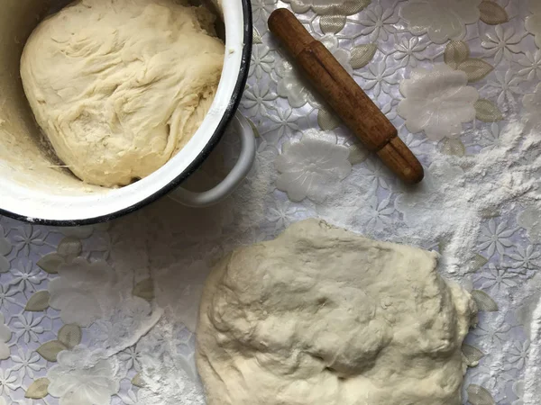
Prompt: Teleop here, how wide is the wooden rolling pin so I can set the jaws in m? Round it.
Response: 0.03

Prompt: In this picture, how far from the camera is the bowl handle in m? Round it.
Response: 0.66

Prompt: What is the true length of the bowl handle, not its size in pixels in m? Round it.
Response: 0.08

